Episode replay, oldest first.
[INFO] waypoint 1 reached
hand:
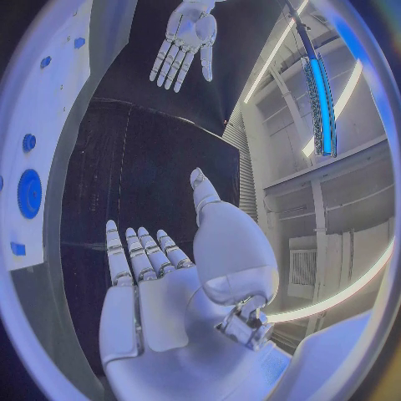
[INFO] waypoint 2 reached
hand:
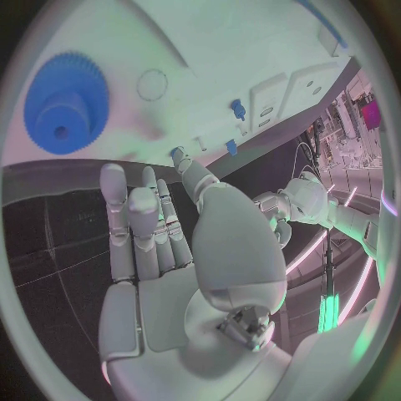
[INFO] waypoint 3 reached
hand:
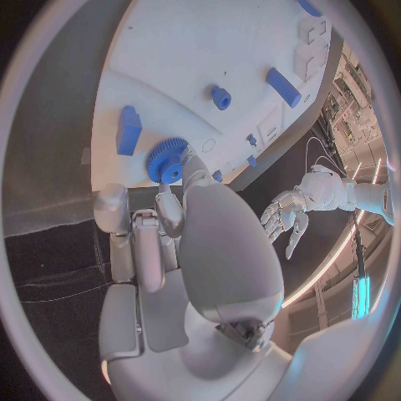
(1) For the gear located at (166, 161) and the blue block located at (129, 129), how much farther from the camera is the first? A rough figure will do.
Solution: Approximately 0.06 m
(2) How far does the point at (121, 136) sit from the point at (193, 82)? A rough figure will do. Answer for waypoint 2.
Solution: Approximately 0.08 m
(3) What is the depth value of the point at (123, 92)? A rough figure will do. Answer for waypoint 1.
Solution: Approximately 0.59 m
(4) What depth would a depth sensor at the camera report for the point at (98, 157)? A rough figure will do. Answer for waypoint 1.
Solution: Approximately 0.54 m
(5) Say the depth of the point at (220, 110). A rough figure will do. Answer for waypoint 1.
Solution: Approximately 0.96 m
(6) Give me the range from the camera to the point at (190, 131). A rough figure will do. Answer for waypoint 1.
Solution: Approximately 0.89 m
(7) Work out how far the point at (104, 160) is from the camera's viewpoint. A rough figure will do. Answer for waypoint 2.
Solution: Approximately 0.10 m
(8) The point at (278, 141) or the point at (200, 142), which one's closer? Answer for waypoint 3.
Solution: The point at (200, 142)
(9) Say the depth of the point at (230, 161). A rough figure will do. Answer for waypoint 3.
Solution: Approximately 0.25 m
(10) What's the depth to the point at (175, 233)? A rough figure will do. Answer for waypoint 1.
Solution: Approximately 0.81 m
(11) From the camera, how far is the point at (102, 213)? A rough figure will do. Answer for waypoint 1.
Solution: Approximately 0.57 m
